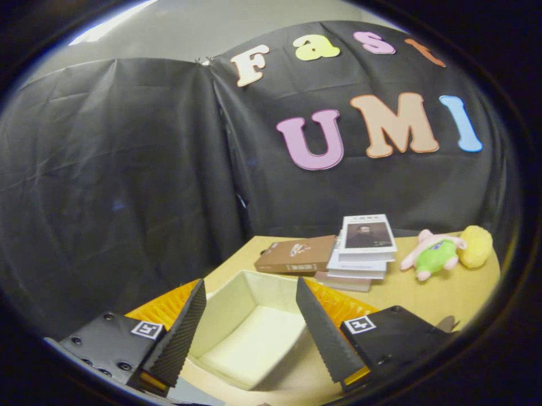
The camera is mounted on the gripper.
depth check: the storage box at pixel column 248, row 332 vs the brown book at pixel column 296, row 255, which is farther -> brown book
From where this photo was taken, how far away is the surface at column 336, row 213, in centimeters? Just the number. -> 89.8
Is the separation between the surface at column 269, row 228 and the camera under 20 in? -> No
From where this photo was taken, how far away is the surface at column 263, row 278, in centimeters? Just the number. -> 35.9
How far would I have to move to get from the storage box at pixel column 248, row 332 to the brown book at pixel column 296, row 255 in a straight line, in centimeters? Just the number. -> 32.3
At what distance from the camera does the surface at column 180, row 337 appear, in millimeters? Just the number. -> 62
